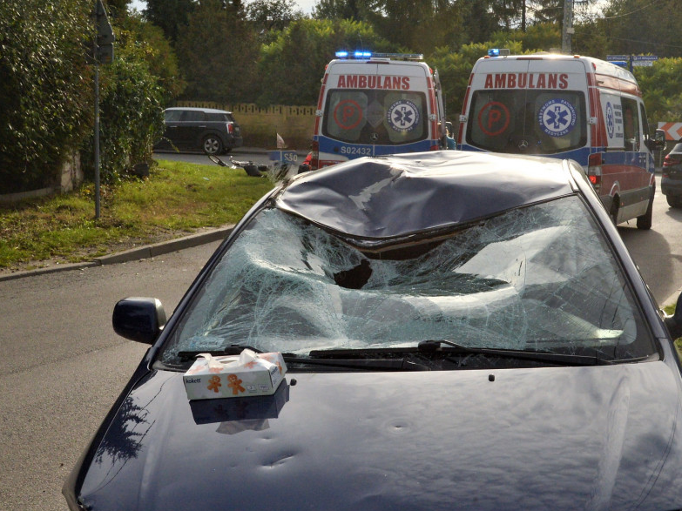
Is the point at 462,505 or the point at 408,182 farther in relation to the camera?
the point at 408,182

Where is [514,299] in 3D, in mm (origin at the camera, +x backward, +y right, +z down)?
(-3192, 599, 150)

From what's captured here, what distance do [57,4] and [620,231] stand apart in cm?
916

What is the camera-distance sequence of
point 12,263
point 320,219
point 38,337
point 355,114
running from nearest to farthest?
point 320,219 → point 38,337 → point 12,263 → point 355,114

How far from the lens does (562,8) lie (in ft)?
213

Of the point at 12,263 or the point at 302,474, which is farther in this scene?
the point at 12,263

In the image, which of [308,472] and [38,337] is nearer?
[308,472]

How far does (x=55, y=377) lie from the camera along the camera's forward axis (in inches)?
249

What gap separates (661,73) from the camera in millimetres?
43432

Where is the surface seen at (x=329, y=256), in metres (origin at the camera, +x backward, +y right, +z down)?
(-3.46, -0.04, 0.00)

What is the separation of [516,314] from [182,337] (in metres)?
1.13

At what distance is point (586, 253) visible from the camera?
10.9 feet

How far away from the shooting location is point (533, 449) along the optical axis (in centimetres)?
229

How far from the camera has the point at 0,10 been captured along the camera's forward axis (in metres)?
11.9

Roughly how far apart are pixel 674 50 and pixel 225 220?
58.6 meters

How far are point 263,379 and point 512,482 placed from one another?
0.80 metres

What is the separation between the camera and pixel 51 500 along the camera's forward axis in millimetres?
4207

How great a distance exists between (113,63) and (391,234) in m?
15.5

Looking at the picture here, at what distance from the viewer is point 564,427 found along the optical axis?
2388 millimetres

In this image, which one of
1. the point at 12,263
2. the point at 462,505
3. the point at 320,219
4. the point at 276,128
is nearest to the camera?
the point at 462,505

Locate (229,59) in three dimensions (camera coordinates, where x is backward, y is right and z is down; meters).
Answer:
(-43.49, -5.22, -9.18)

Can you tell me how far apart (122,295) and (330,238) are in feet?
20.7

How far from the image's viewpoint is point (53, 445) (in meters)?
4.96
